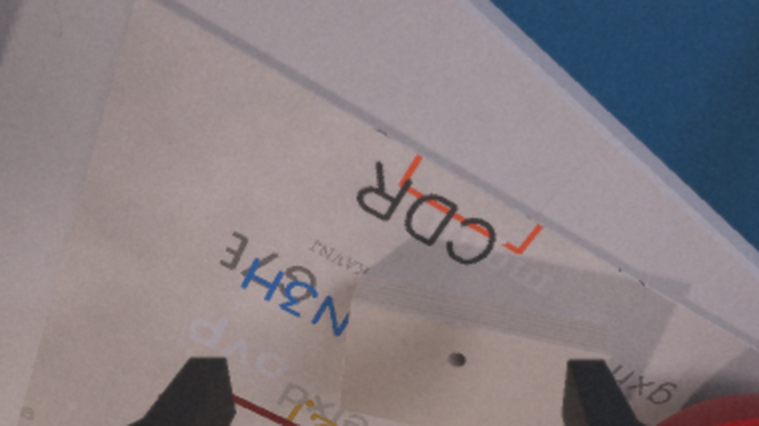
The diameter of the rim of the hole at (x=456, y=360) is 6 mm.
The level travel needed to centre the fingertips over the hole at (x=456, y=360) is 34 mm.
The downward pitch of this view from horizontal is 59°.
